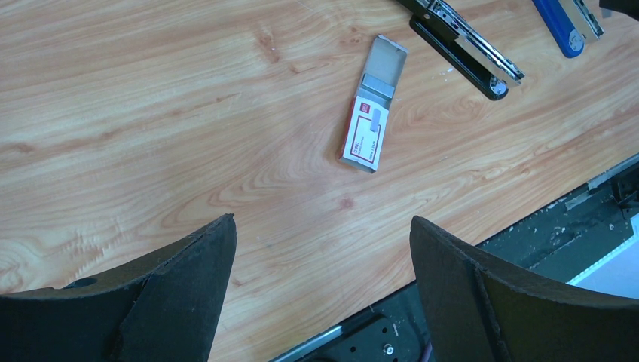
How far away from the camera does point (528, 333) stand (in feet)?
0.210

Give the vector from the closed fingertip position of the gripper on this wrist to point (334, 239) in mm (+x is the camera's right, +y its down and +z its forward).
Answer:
(11, 39, 187)

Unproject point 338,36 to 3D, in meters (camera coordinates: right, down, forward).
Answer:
(0.014, -0.148, 0.325)

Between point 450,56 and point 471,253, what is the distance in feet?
1.080

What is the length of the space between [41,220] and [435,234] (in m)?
0.292

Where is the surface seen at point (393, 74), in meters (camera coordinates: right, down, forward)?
(0.072, -0.116, 0.344)

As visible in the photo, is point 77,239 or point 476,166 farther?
point 476,166

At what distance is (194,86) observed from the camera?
283 millimetres

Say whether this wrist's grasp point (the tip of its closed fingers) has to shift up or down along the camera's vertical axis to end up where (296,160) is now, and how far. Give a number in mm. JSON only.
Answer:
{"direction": "up", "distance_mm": 41}

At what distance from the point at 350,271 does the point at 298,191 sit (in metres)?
0.103

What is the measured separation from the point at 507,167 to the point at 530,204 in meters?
0.065

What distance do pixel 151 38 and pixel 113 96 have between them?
0.189ft

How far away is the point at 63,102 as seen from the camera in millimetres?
251

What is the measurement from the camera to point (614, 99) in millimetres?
480

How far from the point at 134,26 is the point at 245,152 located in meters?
0.135

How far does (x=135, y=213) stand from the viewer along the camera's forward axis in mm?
272

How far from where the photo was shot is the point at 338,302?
13.44 inches

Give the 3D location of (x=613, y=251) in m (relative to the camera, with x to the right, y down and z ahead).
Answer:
(0.436, 0.102, 0.487)

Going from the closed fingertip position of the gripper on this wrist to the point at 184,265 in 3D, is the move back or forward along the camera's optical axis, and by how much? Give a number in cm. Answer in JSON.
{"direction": "back", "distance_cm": 5.7}

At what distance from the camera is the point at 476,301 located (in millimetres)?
86

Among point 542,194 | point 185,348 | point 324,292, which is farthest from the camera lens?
point 542,194

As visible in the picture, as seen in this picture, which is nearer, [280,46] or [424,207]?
[280,46]

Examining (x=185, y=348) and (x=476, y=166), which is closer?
(x=185, y=348)

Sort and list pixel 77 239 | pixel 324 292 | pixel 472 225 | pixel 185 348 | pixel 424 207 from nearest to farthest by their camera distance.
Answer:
pixel 185 348 → pixel 77 239 → pixel 324 292 → pixel 424 207 → pixel 472 225

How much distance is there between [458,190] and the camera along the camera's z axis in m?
0.388

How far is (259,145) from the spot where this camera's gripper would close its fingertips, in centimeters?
17.5

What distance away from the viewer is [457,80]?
37.8 centimetres
